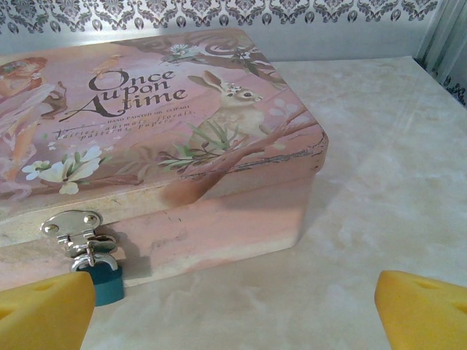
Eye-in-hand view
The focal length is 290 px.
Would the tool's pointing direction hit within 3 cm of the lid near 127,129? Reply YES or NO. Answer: NO
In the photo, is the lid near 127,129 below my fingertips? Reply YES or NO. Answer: NO
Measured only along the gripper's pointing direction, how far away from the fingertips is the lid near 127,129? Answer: approximately 7.9 cm
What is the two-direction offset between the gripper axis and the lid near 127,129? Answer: left 5.7 cm, up 3.0 cm
